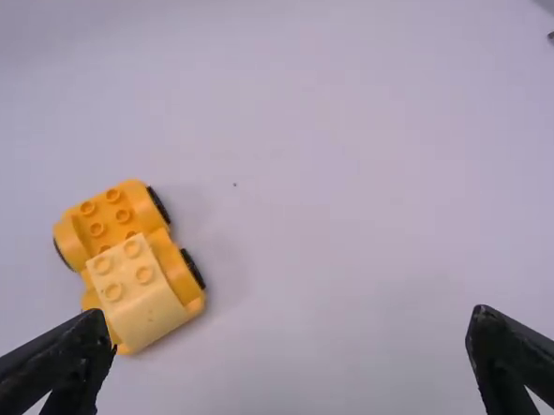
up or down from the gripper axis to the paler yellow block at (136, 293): down
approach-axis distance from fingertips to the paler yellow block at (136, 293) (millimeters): 70
